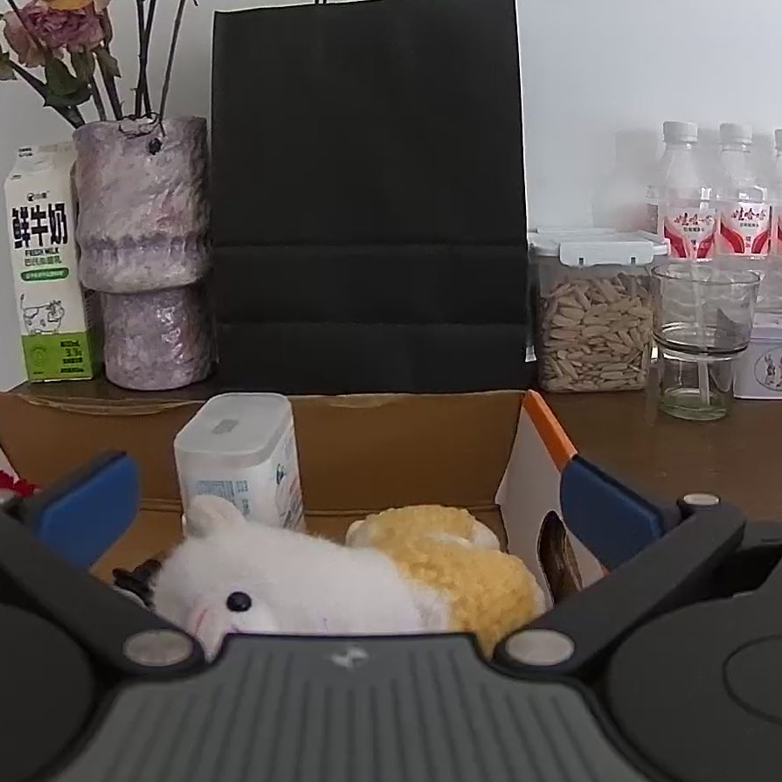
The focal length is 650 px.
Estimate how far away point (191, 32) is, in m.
0.603
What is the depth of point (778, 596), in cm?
5.6
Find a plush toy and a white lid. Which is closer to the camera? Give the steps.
Plush toy: at (236, 573), depth ≈ 16.8 cm
White lid: at (236, 431), depth ≈ 26.7 cm
Comparison: 16.8 < 26.7
Closer to the camera: plush toy
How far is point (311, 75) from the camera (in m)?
0.505
